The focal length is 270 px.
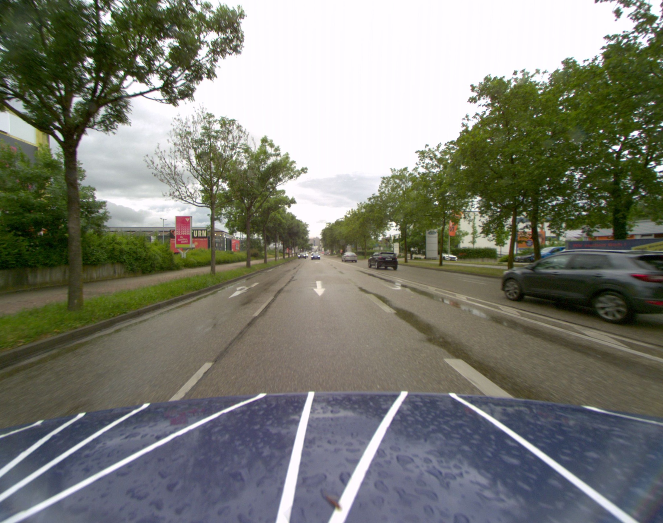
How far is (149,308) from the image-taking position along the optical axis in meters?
7.92

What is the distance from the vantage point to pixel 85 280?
12755 mm

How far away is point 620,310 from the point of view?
5.69 meters

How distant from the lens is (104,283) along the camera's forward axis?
13.1m

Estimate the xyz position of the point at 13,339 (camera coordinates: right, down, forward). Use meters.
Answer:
(-5.71, 1.39, 4.55)

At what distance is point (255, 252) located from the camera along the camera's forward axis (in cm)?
5341

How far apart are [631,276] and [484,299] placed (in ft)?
12.9

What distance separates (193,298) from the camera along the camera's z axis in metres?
10.4

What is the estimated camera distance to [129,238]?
16468 millimetres

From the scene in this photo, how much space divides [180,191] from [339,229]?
193ft

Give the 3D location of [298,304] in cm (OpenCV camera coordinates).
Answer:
(-107, 137, 873)

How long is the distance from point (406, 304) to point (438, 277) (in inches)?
413

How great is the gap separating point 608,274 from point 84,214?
719 inches

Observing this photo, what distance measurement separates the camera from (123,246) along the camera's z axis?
1521 cm

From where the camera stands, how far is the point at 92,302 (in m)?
7.20

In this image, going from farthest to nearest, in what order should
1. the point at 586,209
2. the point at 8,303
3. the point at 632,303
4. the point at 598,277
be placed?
the point at 586,209 → the point at 8,303 → the point at 598,277 → the point at 632,303

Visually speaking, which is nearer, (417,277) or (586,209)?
(417,277)

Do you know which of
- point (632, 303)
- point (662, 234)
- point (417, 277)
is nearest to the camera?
point (632, 303)

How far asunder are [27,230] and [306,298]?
11685 millimetres

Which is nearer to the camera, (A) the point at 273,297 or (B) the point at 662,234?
(A) the point at 273,297

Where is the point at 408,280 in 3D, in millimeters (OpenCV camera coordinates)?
(4072, 1025, 15135)

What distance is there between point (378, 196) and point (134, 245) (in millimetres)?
27128

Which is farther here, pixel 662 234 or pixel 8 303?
pixel 662 234
